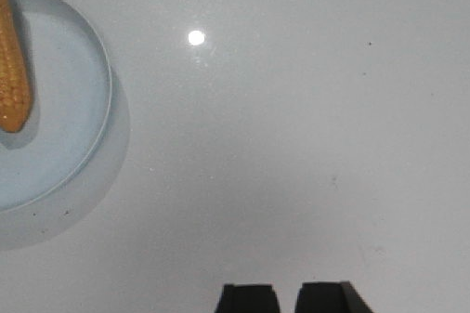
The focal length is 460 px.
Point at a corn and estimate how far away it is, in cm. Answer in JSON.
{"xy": [8, 100], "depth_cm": 32.9}
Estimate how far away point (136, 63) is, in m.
0.367
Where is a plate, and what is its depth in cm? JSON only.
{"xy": [29, 163], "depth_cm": 34.7}
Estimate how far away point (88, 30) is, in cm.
36.7
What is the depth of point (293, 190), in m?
0.346
